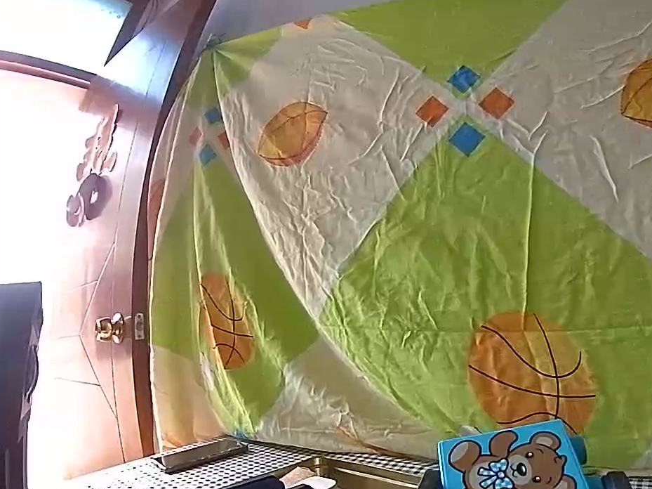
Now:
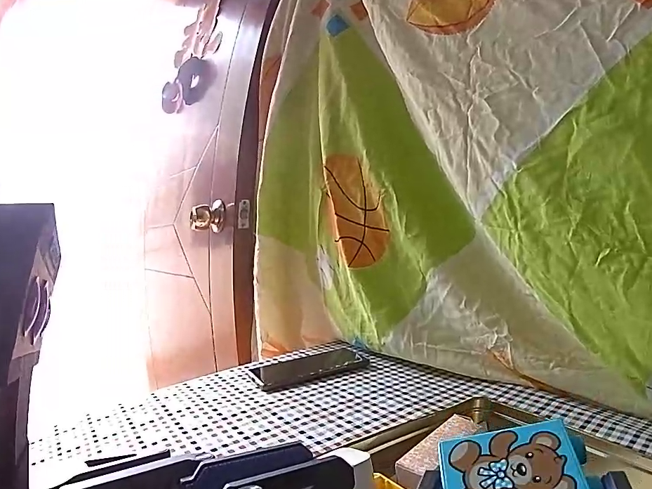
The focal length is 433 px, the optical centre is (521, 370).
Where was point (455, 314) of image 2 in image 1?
[308, 400]
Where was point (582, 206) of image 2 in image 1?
[387, 301]
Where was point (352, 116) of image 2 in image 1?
[219, 238]
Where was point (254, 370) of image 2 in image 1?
[157, 459]
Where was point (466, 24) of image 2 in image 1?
[300, 155]
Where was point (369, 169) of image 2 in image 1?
[234, 285]
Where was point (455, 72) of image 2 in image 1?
[292, 199]
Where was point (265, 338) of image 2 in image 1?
[165, 437]
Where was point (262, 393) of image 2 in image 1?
[165, 475]
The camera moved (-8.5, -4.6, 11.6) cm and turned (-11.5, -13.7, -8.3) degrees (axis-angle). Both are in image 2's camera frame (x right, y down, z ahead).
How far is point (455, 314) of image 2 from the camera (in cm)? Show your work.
Same point in image 1: (308, 400)
Lens distortion: too large to triangulate
Depth by eye ≈ 53.1 cm
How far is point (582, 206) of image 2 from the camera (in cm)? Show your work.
Same point in image 1: (387, 301)
Lens distortion: too large to triangulate
Depth by eye ≈ 41.4 cm
